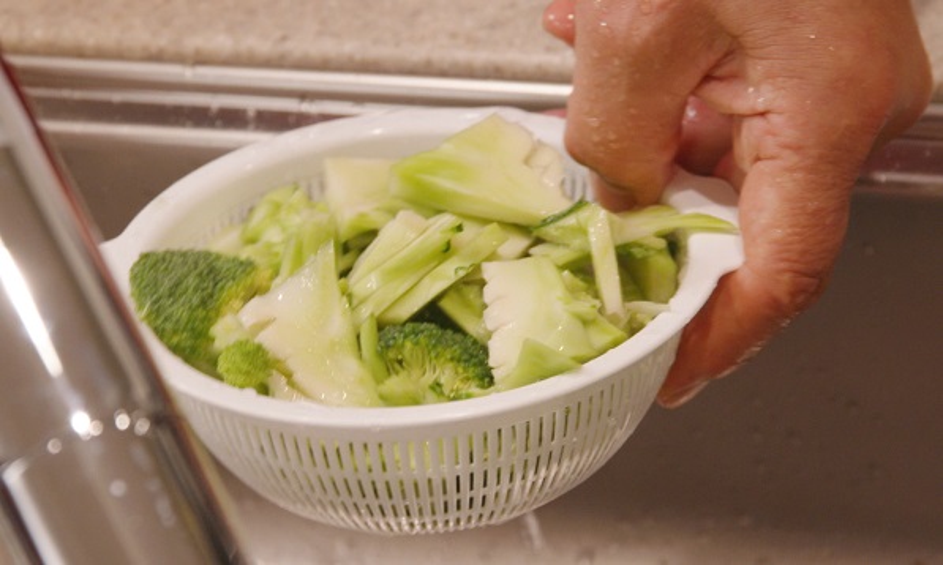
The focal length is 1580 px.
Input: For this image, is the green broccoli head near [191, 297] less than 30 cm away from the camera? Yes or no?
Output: no
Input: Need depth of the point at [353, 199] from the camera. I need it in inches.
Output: 22.0 in
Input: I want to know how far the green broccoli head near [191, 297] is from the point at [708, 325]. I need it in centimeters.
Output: 16.7 cm
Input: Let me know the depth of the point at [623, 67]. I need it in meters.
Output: 0.479 m
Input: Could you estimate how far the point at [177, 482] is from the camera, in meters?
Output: 0.300 m
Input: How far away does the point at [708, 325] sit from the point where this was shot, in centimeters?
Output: 51.2 cm
